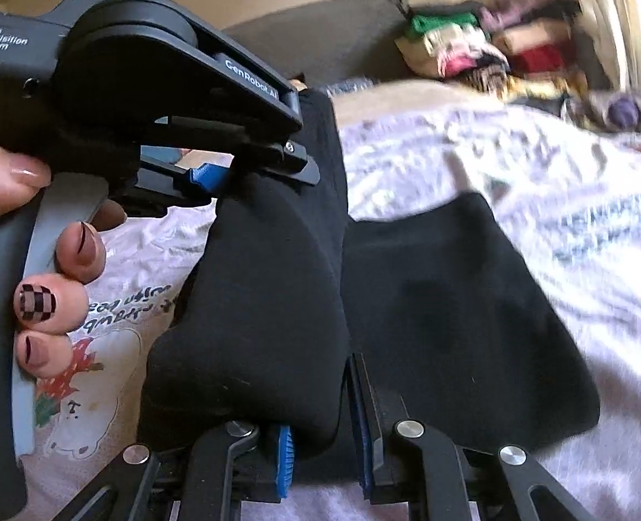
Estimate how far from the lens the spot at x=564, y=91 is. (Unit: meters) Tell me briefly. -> Measured from the camera, the spot at x=564, y=91 is 1.131 meters away.
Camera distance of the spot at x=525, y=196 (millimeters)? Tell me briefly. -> The spot at x=525, y=196 appears at a camera distance of 279 millimeters.
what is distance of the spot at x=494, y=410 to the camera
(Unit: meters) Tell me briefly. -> The spot at x=494, y=410 lies at roughly 0.124 meters from the camera.
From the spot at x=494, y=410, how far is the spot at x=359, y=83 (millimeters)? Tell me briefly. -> The spot at x=359, y=83 lies at a distance from the spot at x=494, y=410 of about 1794 millimeters.
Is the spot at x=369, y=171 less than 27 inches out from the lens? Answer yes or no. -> yes
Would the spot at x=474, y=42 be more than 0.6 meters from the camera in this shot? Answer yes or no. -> yes
